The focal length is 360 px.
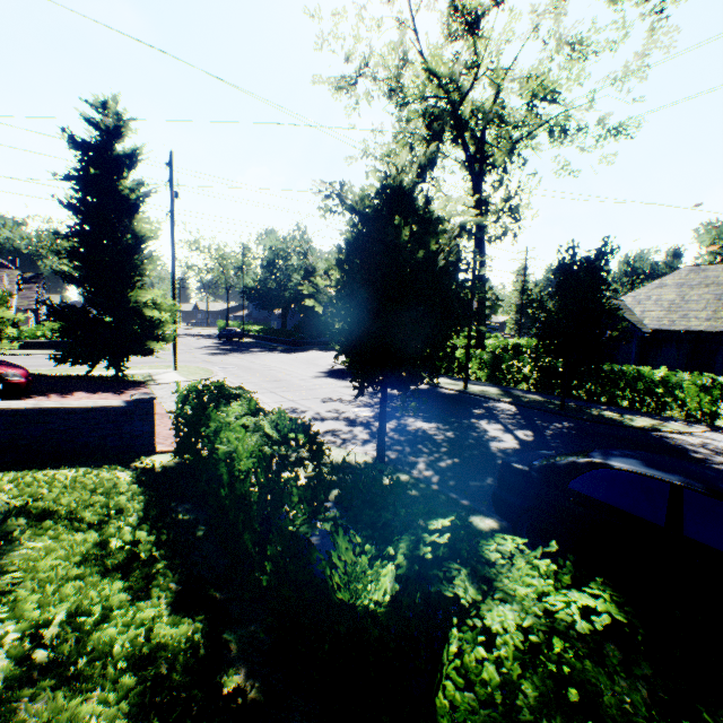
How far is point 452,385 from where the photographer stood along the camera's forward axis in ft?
61.7

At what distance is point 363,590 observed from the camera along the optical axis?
2246mm

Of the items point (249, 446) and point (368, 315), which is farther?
point (368, 315)

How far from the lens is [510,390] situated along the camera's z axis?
18.2 metres

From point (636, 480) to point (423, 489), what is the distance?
3564 millimetres

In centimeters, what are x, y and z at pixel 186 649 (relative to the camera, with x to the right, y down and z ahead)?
(-148, 244, 307)

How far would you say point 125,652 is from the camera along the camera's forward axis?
2.73 m

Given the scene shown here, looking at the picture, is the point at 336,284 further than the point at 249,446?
Yes

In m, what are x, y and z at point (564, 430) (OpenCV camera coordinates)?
(6.56, 2.25, 11.69)

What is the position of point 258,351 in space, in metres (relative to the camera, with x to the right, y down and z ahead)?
(-9.65, -0.90, 33.75)

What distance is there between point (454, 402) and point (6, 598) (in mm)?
14120

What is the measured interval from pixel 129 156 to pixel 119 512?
16.6 meters

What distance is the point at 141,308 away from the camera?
16.5m

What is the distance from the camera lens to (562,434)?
11.3 meters

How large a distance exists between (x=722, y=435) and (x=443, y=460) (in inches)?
395

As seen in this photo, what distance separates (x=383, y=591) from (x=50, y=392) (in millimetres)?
14561

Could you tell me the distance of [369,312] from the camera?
6.61 m

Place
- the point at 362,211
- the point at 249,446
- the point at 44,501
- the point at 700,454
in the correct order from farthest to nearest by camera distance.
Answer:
1. the point at 700,454
2. the point at 362,211
3. the point at 44,501
4. the point at 249,446

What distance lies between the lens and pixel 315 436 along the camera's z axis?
4.68 metres

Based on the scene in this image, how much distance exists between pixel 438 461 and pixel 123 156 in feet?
59.2

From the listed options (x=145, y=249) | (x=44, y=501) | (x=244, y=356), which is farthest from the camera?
(x=244, y=356)

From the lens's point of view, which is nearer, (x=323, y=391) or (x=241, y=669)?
(x=241, y=669)

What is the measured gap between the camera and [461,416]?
13016mm
